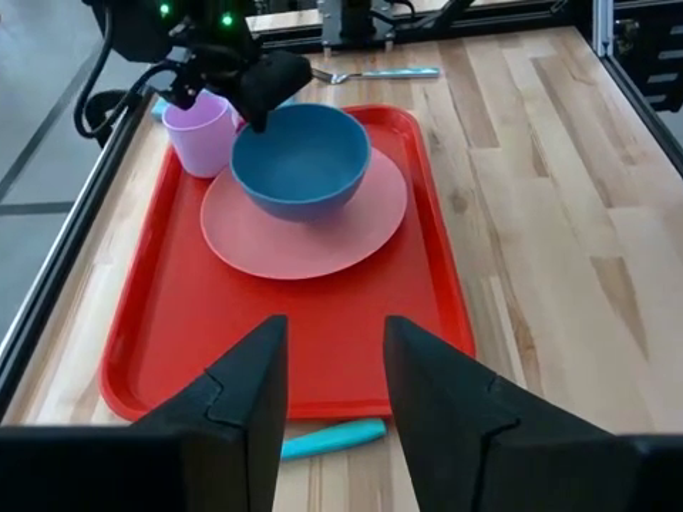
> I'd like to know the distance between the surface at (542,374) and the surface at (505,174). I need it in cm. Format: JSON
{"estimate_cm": 26.6}
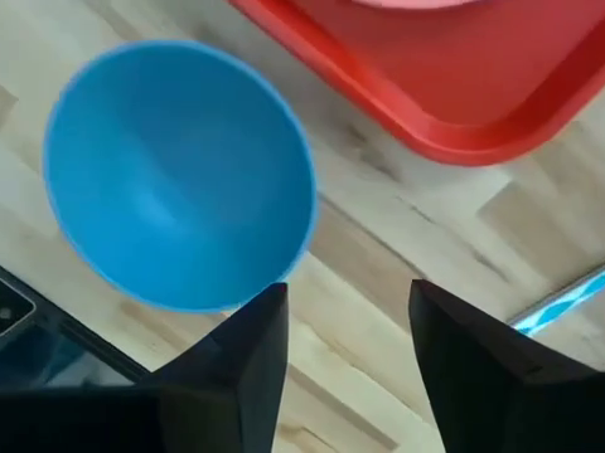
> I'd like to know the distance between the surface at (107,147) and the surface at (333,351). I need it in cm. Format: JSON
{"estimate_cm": 21.8}
